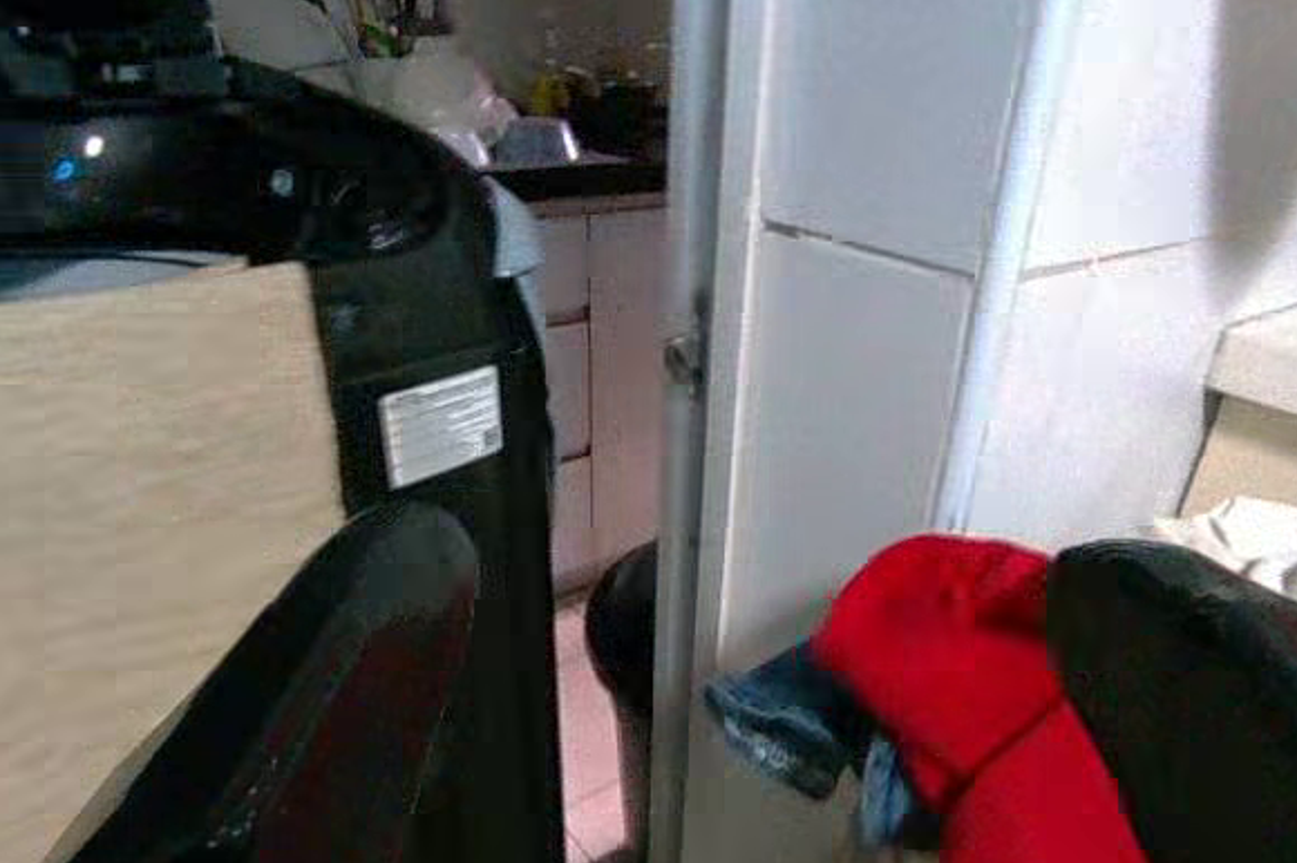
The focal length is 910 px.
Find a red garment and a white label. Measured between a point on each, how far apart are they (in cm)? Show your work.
Red garment: pixel (982, 736), depth ≈ 23.8 cm
White label: pixel (439, 421), depth ≈ 40.5 cm
Offset in the image plane ≈ 21.2 cm
Depth offset = 40.5 - 23.8 = 16.7 cm
Distance = √(offset in the image plane² + depth offset²) = √(21.2² + 16.7²) = 27.0 cm
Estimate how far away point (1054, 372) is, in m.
0.355
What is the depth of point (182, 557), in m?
0.340
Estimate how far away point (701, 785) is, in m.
0.538
